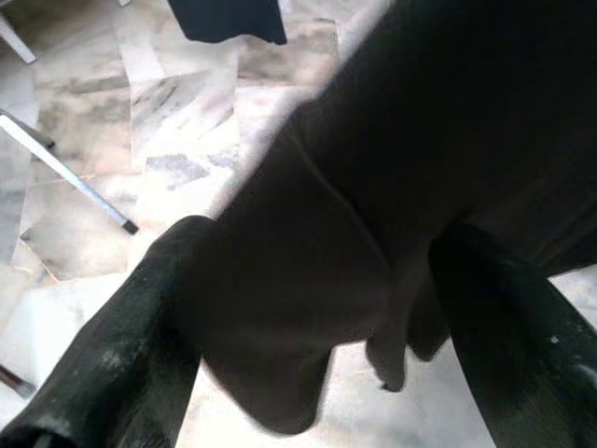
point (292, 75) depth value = 1.097 m
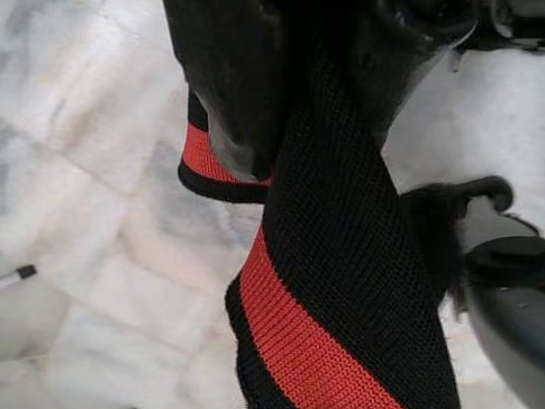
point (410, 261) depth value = 0.071 m
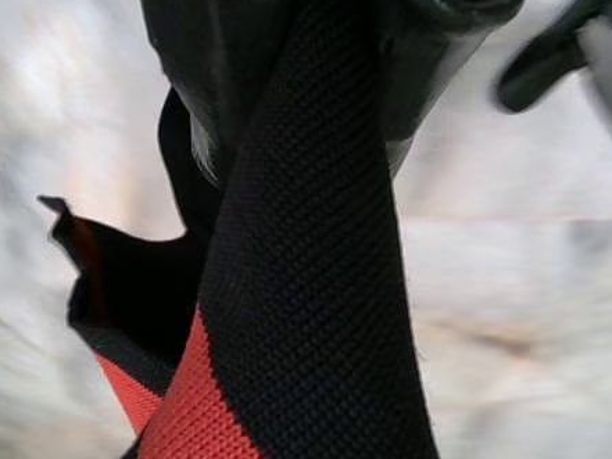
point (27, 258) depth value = 0.898 m
